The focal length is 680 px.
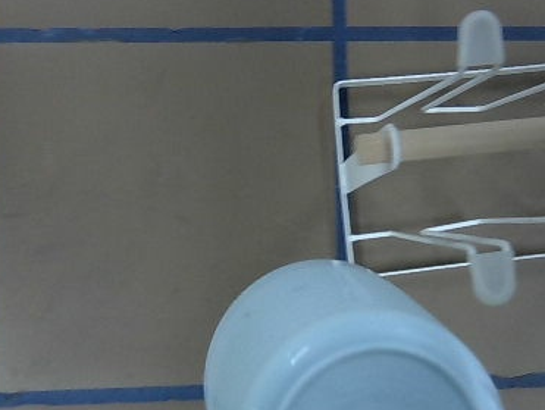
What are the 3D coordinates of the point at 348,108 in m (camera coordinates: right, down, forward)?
(0.052, -0.066, 0.466)

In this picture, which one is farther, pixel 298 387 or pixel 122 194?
pixel 122 194

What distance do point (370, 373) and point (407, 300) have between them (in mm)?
29

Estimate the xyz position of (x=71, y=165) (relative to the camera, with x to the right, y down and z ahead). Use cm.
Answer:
(-13.4, -2.6, 46.6)

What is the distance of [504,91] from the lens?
467 millimetres

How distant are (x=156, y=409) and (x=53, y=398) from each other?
0.221 feet

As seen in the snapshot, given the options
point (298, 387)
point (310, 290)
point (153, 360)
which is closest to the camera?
point (298, 387)

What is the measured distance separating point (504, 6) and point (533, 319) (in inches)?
8.61

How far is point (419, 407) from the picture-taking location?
0.461 feet

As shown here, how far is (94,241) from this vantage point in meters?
0.462

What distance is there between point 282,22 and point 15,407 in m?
0.312

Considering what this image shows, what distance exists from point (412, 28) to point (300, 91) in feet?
0.293

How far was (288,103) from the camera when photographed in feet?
1.537

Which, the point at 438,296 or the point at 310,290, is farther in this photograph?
the point at 438,296

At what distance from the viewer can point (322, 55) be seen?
471 mm

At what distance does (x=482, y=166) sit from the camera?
1.524 ft

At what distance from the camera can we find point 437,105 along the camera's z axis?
1.525 ft

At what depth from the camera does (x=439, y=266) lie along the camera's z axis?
1.498 ft

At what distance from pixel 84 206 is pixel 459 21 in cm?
28.5

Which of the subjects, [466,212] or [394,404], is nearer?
[394,404]

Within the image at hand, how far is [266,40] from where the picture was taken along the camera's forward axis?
472mm

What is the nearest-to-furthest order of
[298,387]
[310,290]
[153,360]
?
[298,387] → [310,290] → [153,360]

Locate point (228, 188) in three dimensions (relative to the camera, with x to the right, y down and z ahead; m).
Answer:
(-0.030, -0.011, 0.465)
